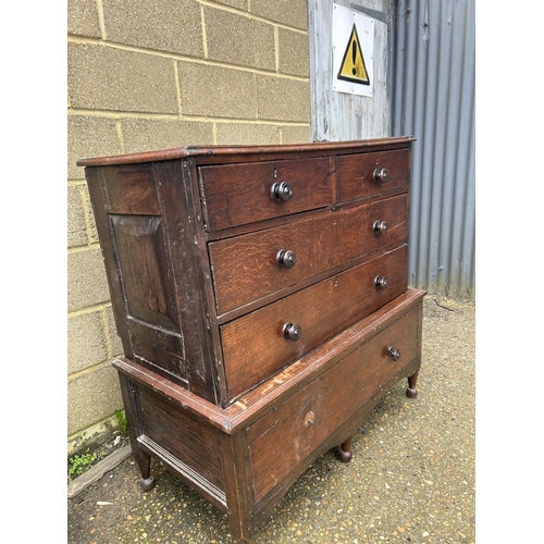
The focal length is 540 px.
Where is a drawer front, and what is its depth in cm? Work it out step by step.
Location: (307, 245)
Opposite edges: (213, 282), (407, 212)
Apparent size = sqrt((407 - 213)^2 + (282 - 212)^2) = 206 px
Real size: about 67.0 cm
Distance = focal length * real size / apparent size = 540 * 67.0 / 206 = 175.6 cm
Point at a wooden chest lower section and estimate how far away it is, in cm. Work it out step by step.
Location: (273, 415)
Opposite edges: (143, 473), (419, 347)
Apparent size = sqrt((419 - 143)^2 + (473 - 347)^2) = 303 px
Real size: about 100.7 cm
Distance = focal length * real size / apparent size = 540 * 100.7 / 303 = 179.5 cm
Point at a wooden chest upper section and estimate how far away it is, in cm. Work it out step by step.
Location: (248, 251)
Opposite edges: (111, 287), (405, 212)
Apparent size = sqrt((405 - 111)^2 + (287 - 212)^2) = 303 px
Real size: about 94.3 cm
Distance = focal length * real size / apparent size = 540 * 94.3 / 303 = 168.1 cm
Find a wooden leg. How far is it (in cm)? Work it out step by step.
Location: (144, 469)
Opposite edges: (137, 447), (149, 490)
Apparent size = sqrt((149 - 137)^2 + (490 - 447)^2) = 45 px
Real size: about 16.3 cm
Distance = focal length * real size / apparent size = 540 * 16.3 / 45 = 195.6 cm
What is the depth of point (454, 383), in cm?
263.7
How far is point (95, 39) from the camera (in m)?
1.94
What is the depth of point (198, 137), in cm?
231.5
